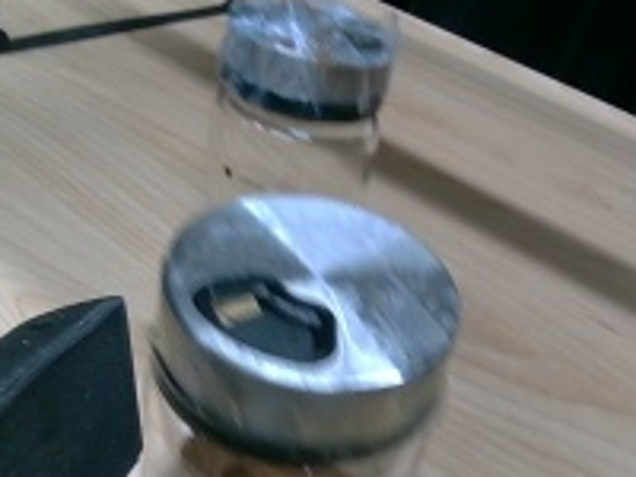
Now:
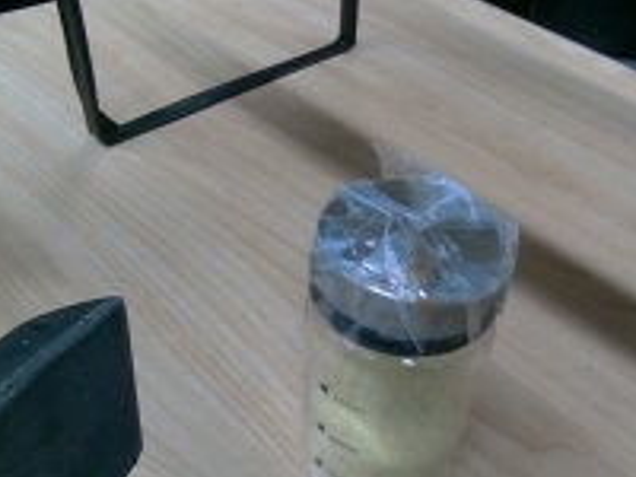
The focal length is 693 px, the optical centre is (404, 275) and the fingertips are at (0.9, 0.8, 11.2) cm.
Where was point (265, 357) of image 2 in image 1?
[160, 215]
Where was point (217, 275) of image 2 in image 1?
[111, 155]
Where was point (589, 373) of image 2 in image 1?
[459, 245]
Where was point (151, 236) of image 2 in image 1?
[43, 123]
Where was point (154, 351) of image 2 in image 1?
[47, 204]
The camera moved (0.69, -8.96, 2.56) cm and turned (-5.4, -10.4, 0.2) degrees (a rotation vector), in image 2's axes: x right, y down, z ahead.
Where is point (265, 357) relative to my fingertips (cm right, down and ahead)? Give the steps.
Match in image 1: (160, 215)
Lens distortion: small
Corrected for the turn = (160, 215) rotated by (5.4, 10.4, -0.2) degrees = (292, 153)
Disparity in y = 153 - 357 = -204 px
Pixels from centre = 153 - 275 = -122 px
Depth = (focal length * move down - pixels from centre * move ahead) / disparity = (693 * (-8.96) - (-122) * 2.56) / (-204) = (-6209.28 - (-312.32)) / (-204) = -5896.96 / (-204) = 28.9 cm
Right of the camera = (x - centre x) * depth / focal length = (265 - 404) * 28.9 / 693 = -5.8 cm
Down from the camera = (y - centre y) * depth / focal length = (357 - 275) * 28.9 / 693 = 3.4 cm
From the fingertips = (right, down, depth) - fingertips = (-5.8, 3.4, 28.9) - (0.9, 0.8, 11.2) = (-6.7, 2.6, 17.7) cm
Is that point where the fingertips would close? no
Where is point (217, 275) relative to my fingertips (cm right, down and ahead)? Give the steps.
Match in image 1: (111, 155)
Lens distortion: small
Corrected for the turn = (111, 155) rotated by (5.4, 10.4, -0.2) degrees = (245, 96)
Disparity in y = 96 - 275 = -179 px
Pixels from centre = 96 - 275 = -179 px
Depth = (focal length * move down - pixels from centre * move ahead) / disparity = (693 * (-8.96) - (-179) * 2.56) / (-179) = (-6209.28 - (-458.24)) / (-179) = -5751.04 / (-179) = 32.1 cm
Right of the camera = (x - centre x) * depth / focal length = (217 - 404) * 32.1 / 693 = -8.7 cm
Down from the camera = (y - centre y) * depth / focal length = (275 - 275) * 32.1 / 693 = 0.0 cm
From the fingertips = (right, down, depth) - fingertips = (-8.7, 0.0, 32.1) - (0.9, 0.8, 11.2) = (-9.6, -0.8, 20.9) cm
Is that point where the fingertips would close? no
